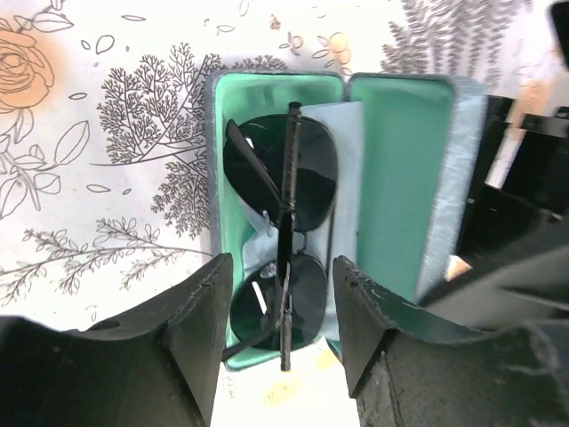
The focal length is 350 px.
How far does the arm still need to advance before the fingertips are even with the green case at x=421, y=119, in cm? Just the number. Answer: 3.4
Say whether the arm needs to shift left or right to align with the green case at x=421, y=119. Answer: right
